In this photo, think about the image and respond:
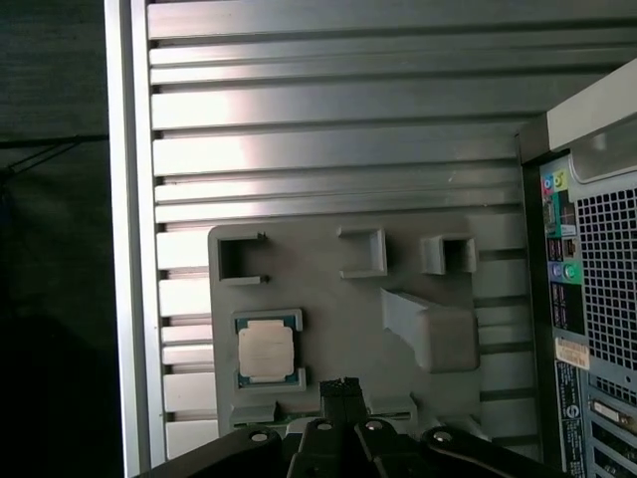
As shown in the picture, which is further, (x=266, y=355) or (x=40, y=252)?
(x=40, y=252)

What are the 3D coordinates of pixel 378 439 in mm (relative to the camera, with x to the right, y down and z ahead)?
(17, 52, 104)

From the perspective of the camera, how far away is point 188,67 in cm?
34.0

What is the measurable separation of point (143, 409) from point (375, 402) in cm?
19.5

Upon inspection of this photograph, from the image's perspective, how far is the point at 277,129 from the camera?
1.116 ft

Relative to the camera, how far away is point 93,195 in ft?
3.908

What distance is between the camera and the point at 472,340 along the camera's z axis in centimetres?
19.0

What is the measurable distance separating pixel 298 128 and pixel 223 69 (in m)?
0.083

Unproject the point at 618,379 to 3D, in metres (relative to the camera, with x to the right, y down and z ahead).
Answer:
(0.195, 0.088, 0.253)

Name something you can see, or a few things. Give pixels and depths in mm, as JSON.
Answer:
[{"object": "cpu", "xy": [266, 349], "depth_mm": 311}, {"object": "grey tray", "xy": [328, 299], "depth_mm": 329}, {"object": "ribbed metal desk", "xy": [328, 128], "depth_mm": 341}]

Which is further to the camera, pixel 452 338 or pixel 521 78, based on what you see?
pixel 521 78

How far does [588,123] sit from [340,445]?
0.829 ft

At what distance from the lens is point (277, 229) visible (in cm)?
33.1

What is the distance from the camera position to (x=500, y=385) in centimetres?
33.4

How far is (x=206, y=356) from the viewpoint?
0.332 meters

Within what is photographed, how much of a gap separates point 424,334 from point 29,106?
1.444 metres

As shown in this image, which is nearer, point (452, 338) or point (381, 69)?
point (452, 338)

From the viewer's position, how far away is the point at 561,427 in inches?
12.56
